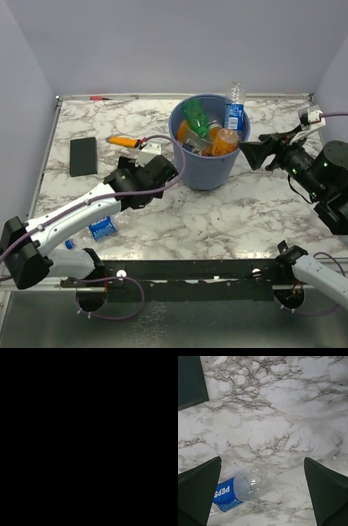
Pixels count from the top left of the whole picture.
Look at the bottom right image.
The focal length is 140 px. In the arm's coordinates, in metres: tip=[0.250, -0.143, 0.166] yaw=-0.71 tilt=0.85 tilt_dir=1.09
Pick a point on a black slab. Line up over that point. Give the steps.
Black slab: pixel (183, 381)
Spot straight below the gripper: (283, 448)
Offset right in the picture: about -0.236 m
Offset up in the picture: about 0.156 m
Picture right, in the arm's axes = (cos(yaw), sin(yaw)) = (cos(-0.71), sin(-0.71)) = (0.758, -0.652)
Picture up, in the arm's axes = (-sin(yaw), cos(yaw)) = (0.652, 0.758)
Move = offset right * picture right + offset up * picture up = -0.236 * (0.758, -0.652) + 0.156 * (0.652, 0.758) = (-0.077, 0.272) m
Target = tip + move = (0.250, -0.143) + (-0.077, 0.272) = (0.173, 0.129) m
Distance to move = sqrt((-0.077)^2 + 0.272^2) = 0.283 m
Already lined up (within 0.02 m)? 0.283 >= 0.02, so no
